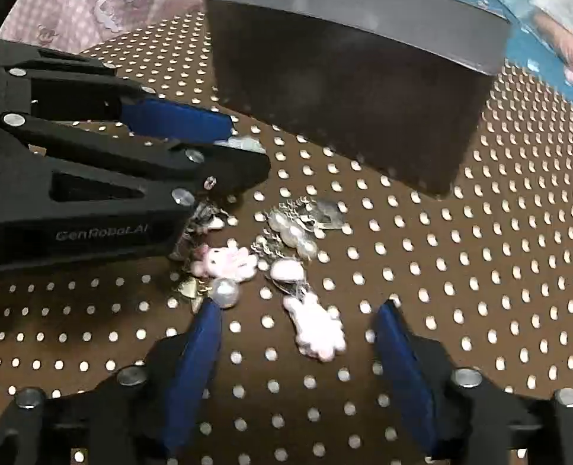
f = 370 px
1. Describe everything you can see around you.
I see a brown surface covered in small pale dots, with a little piece of jewelry made of pink and clear or whitish pieces lying on it. A dark box stands behind it, and a black mechanical part marked GenRobot.AI reaches in from the left. Two dark, blurry gripper fingers show at the bottom of the view.
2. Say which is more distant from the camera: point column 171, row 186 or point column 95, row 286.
point column 95, row 286
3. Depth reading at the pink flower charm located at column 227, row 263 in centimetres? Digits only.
14
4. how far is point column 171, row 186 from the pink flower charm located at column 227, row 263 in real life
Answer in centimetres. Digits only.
5
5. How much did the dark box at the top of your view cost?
I can't tell what the box cost from a photo.
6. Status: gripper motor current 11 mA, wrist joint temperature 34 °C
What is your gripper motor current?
11 mA
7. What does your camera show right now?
It shows a small pink and whitish piece of jewelry on a brown dotted cloth, with dark gripper fingers near it and a dark box behind.
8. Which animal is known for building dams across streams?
Beavers are known for building dams across streams.
